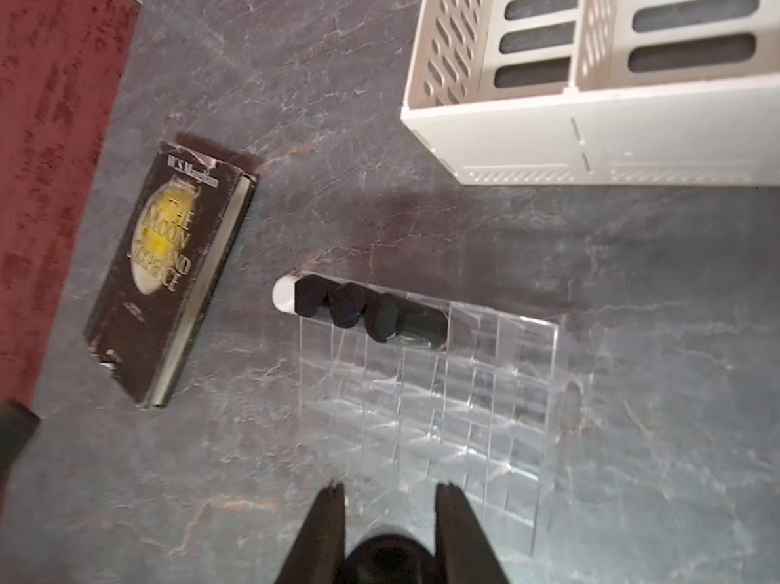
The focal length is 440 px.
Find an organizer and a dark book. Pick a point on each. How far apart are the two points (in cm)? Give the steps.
Organizer: pixel (412, 419), depth ≈ 28.1 cm
Dark book: pixel (193, 198), depth ≈ 41.8 cm
Gap across the image ≈ 24.9 cm
Depth gap = 41.8 - 28.1 = 13.7 cm
Total distance = √(gap across the image² + depth gap²) = √(24.9² + 13.7²) = 28.4 cm
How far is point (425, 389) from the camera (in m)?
0.281
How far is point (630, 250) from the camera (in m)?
0.239
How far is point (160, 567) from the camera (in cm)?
36.8
